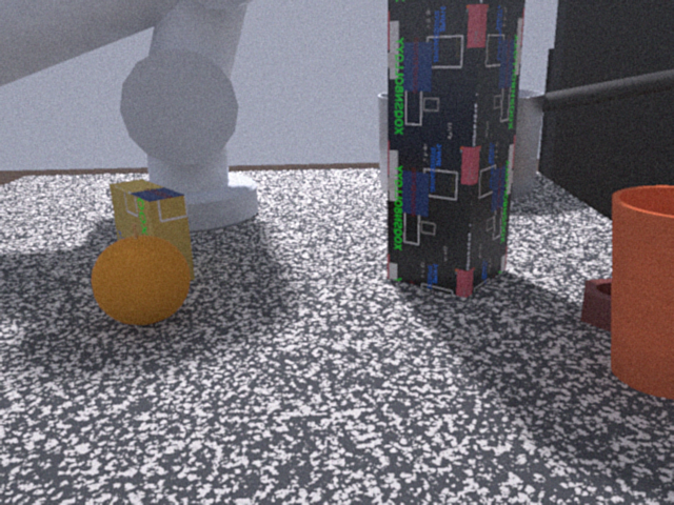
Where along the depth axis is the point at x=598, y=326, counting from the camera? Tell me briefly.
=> The point at x=598, y=326 is at a depth of 37.0 cm.
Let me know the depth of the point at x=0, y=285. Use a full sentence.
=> Judging by eye, the point at x=0, y=285 is 46.7 cm from the camera.
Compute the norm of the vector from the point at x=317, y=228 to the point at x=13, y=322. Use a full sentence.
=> Measured in 3D, the distance from the point at x=317, y=228 to the point at x=13, y=322 is 28.7 cm.
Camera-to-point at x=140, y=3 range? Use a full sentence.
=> Judging by eye, the point at x=140, y=3 is 53.1 cm from the camera.
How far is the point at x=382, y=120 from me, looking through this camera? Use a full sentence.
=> The point at x=382, y=120 appears at a camera distance of 70.8 cm.
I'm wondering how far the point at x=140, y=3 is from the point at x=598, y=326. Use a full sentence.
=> The actual distance between the point at x=598, y=326 and the point at x=140, y=3 is close to 46.7 cm.
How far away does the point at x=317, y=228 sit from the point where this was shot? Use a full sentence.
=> Seen from the camera, the point at x=317, y=228 lies at a depth of 59.1 cm.
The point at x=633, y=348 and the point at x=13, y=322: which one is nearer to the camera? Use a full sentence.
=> Of the point at x=633, y=348 and the point at x=13, y=322, the camera is closer to the point at x=633, y=348.
